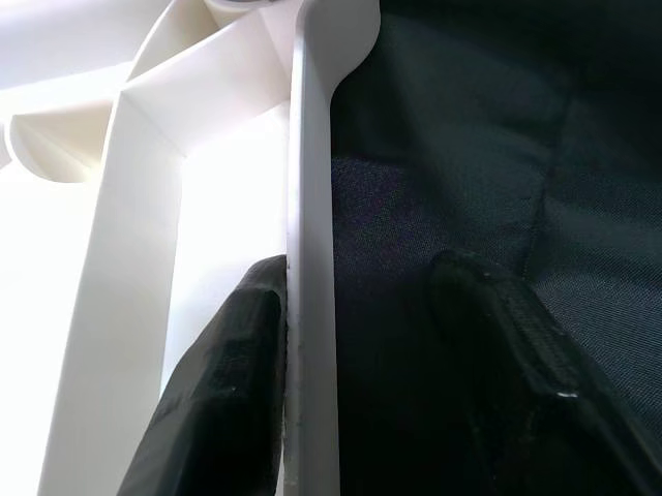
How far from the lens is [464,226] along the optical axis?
0.108 meters

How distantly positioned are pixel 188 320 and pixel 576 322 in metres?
0.103

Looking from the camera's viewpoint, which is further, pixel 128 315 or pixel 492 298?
pixel 128 315

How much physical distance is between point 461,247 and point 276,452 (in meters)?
0.066

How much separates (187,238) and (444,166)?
0.084 meters

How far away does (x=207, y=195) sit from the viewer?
143mm

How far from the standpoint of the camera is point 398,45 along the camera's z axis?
132mm

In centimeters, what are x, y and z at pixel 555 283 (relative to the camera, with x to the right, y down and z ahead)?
(5.2, 0.8, 9.8)

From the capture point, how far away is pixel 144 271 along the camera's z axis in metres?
0.122

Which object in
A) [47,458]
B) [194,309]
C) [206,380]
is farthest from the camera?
[194,309]

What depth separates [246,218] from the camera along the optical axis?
13.4 centimetres

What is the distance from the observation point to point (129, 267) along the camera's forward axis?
0.386ft

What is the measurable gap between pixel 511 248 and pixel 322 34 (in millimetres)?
75

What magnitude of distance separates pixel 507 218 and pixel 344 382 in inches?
2.29

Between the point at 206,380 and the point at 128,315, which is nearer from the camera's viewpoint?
the point at 206,380

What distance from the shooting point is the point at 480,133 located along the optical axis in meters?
0.119

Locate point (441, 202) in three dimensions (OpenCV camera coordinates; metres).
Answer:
(0.028, -0.012, 0.110)

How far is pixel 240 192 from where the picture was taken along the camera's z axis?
0.455 ft

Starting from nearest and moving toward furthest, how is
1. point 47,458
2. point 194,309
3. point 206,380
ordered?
point 206,380 → point 47,458 → point 194,309

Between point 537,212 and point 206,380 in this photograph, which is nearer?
point 206,380

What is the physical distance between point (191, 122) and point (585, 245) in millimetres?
124

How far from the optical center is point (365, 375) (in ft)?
0.321

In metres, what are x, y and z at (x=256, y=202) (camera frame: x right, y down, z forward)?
(-0.025, -0.015, 0.135)
